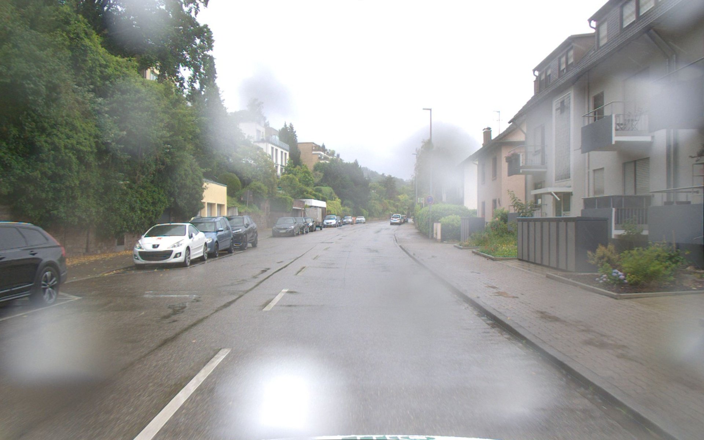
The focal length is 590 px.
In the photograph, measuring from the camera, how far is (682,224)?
47.8 feet

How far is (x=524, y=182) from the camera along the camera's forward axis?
39.8m

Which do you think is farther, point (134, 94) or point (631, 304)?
point (134, 94)

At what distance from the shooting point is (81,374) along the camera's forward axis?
6.01 meters

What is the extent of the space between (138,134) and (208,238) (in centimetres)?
497

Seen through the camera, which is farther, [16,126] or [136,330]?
[16,126]

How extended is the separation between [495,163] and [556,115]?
1681 centimetres

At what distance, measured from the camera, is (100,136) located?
21693 millimetres

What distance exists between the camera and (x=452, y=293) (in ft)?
42.1

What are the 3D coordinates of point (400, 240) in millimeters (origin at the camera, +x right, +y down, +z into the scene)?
(2667, 1462, 37242)

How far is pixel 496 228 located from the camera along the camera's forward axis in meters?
30.3

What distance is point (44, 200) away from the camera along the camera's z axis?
18759 millimetres

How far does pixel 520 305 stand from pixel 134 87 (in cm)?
1924

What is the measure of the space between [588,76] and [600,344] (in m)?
19.4

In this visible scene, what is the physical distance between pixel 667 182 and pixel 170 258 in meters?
15.6

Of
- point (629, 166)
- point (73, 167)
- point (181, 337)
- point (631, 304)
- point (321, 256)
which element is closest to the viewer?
point (181, 337)

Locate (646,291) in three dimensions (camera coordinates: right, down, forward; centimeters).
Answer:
(546, 135, 1121)

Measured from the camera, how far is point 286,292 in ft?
41.6

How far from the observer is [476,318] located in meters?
9.67

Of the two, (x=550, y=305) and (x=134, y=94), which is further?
(x=134, y=94)

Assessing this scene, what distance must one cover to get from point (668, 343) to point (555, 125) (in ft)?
68.6

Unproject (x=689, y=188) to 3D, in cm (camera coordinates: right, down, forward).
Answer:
(938, -75, 1672)

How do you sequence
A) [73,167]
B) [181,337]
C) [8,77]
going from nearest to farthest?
[181,337], [8,77], [73,167]
